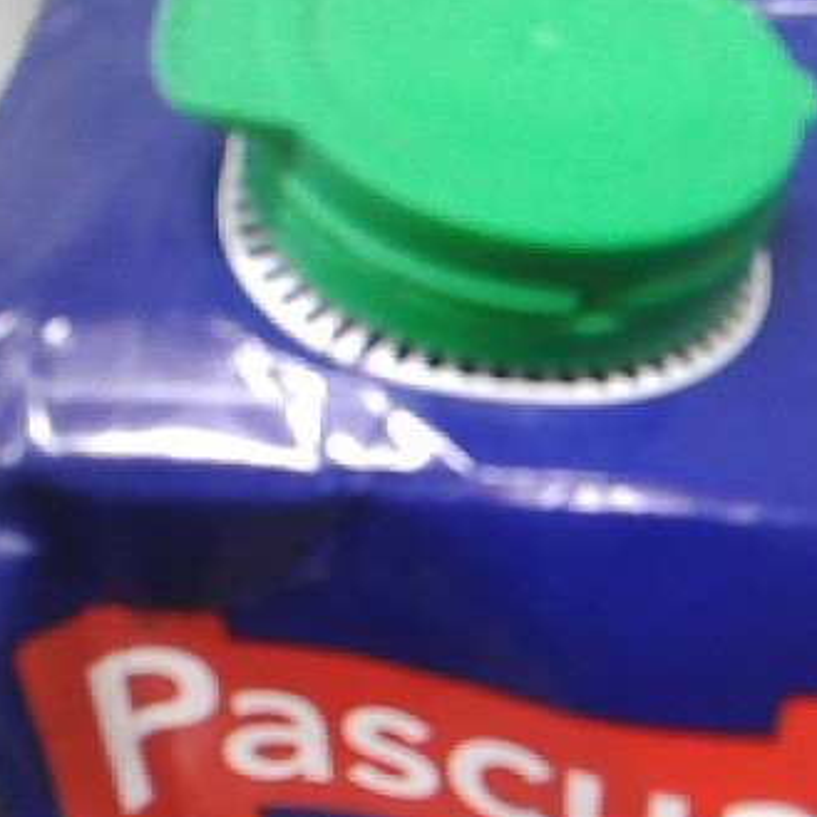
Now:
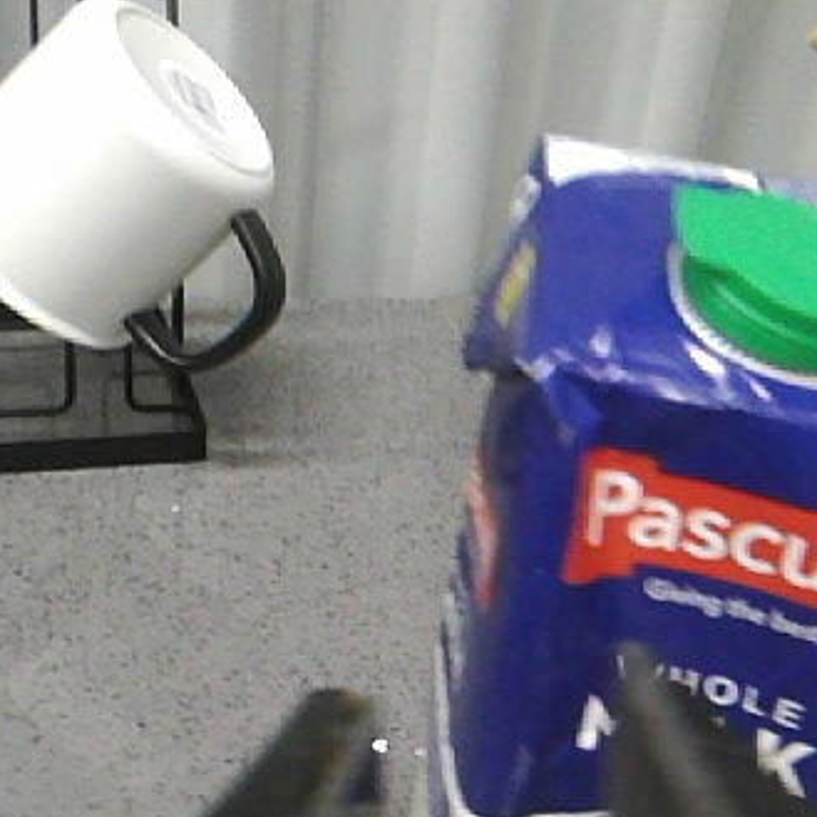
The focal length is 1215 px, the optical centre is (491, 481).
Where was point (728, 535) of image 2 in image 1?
moved
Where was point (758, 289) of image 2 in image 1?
moved
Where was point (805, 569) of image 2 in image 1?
moved
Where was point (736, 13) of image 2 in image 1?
out of view
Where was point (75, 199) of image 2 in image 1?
out of view
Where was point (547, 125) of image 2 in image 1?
out of view
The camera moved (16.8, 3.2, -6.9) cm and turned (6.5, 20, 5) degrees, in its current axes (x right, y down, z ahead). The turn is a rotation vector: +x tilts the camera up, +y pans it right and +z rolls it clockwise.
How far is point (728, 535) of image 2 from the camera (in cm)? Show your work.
In image 1: it moved, so can't triangulate
Depth by eye ≈ 16.9 cm
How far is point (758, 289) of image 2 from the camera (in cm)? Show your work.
In image 1: it moved, so can't triangulate
Depth by eye ≈ 16.2 cm
